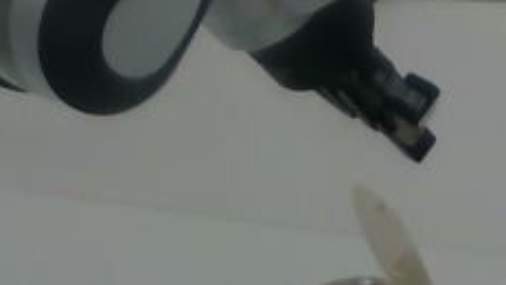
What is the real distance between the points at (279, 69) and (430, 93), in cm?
9.3
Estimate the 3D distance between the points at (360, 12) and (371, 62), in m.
0.032
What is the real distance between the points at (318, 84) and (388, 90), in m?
0.044
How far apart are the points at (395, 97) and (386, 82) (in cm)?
1.1
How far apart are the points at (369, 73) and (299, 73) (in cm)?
4.4
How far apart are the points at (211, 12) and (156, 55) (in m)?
0.077
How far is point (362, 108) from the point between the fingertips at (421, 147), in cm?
8.8
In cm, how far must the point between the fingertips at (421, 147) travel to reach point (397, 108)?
9.7
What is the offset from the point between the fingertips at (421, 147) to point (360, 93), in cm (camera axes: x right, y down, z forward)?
-5.4, -2.6, -8.1
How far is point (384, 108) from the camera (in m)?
0.841
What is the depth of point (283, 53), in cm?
76.8
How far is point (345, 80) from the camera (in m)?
0.813
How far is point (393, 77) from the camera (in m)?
0.797
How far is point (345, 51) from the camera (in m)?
0.776
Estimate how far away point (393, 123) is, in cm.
85.5
